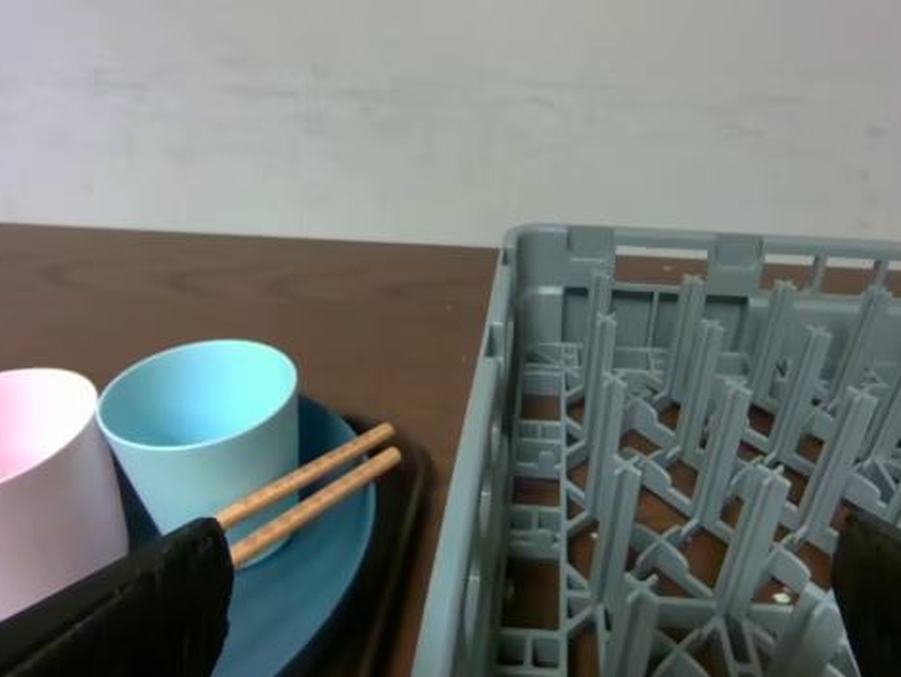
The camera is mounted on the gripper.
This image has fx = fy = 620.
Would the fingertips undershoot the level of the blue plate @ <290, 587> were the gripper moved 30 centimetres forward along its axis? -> no
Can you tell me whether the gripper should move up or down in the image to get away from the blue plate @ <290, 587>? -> up
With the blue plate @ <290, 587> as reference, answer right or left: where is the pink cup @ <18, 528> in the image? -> left
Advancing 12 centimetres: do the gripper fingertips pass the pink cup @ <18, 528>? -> yes
